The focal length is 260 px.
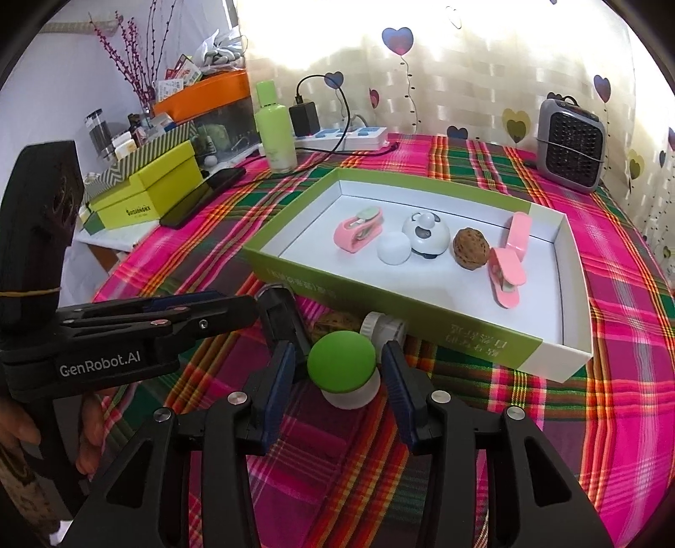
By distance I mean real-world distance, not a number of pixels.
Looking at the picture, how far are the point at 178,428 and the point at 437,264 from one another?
0.631 feet

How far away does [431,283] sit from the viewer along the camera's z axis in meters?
0.178

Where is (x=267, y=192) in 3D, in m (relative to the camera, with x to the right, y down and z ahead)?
(-0.094, -0.125, 0.335)

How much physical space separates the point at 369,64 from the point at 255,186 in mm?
363

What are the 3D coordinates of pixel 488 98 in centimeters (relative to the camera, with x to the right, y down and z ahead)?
(30.6, -37.0, 35.3)

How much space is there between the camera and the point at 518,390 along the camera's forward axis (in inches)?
4.42

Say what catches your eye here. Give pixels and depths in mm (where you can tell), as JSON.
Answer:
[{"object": "white ball", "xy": [393, 248], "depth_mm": 185}, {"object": "pink clip", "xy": [508, 270], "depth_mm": 143}, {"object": "walnut", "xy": [331, 327], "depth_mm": 142}, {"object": "small grey heater", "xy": [570, 156]}, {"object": "round green cap", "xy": [341, 358], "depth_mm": 120}, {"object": "pink tape dispenser", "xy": [359, 232], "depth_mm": 206}]

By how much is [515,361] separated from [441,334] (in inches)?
1.93

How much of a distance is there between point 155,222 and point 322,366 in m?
0.424

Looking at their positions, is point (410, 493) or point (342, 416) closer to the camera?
point (410, 493)

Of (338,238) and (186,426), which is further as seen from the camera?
(338,238)

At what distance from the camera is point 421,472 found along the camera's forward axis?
98mm

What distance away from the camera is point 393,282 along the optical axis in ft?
0.607

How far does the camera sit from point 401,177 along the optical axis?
0.233 m

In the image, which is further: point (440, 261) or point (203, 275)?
point (203, 275)

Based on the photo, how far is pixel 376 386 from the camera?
12.6 centimetres

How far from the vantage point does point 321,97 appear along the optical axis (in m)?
0.495

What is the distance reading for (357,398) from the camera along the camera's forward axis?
122 millimetres
